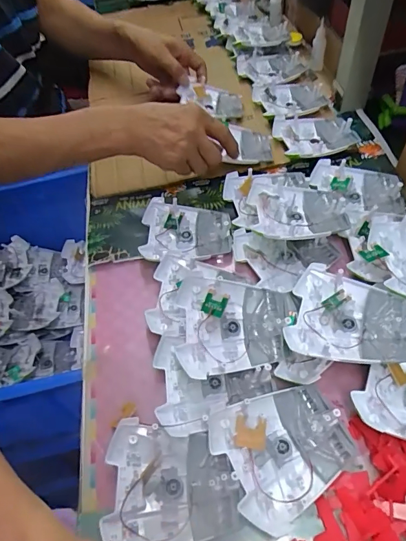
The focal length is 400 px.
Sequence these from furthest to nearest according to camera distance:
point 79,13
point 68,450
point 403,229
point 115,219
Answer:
1. point 79,13
2. point 68,450
3. point 115,219
4. point 403,229

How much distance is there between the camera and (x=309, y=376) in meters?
0.37

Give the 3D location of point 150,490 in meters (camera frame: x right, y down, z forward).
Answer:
(-0.043, 0.181, 0.331)

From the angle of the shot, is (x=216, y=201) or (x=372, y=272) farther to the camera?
(x=216, y=201)

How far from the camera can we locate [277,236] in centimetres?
43.2

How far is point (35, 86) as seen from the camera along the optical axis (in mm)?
779

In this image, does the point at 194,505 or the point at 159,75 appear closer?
the point at 194,505

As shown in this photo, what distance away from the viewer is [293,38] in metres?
0.78

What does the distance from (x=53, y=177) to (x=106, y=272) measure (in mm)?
292

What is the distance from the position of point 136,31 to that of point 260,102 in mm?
248

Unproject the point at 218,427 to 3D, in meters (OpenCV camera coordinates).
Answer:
(0.014, 0.134, 0.344)

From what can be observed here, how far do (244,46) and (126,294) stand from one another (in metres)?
0.53

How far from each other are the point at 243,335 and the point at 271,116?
0.37 m

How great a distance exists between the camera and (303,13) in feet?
2.91

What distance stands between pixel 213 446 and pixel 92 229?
32.4 cm

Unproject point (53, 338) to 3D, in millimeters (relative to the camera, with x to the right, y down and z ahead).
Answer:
(-286, 130, 770)

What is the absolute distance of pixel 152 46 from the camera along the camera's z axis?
2.202ft

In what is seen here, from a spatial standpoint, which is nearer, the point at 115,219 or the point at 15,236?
the point at 115,219

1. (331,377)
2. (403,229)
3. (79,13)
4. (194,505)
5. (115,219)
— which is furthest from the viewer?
(79,13)

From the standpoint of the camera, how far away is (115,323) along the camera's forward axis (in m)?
0.45

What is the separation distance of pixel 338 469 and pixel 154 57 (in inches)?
25.63

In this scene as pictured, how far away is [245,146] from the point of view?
1.956 feet

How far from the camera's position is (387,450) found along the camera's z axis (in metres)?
0.33
